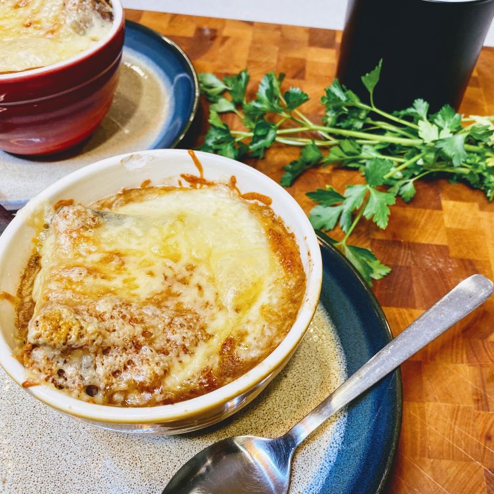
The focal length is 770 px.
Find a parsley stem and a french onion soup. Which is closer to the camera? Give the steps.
Parsley stem: at (370, 136), depth ≈ 40.0 cm
French onion soup: at (157, 294), depth ≈ 28.3 cm
Comparison: 28.3 < 40.0
Closer: french onion soup
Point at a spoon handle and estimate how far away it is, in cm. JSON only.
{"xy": [397, 351], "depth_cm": 29.7}
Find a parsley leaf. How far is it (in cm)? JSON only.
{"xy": [366, 263], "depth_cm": 35.1}
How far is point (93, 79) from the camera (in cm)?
35.3
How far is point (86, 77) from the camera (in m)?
0.349
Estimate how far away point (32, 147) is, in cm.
37.0
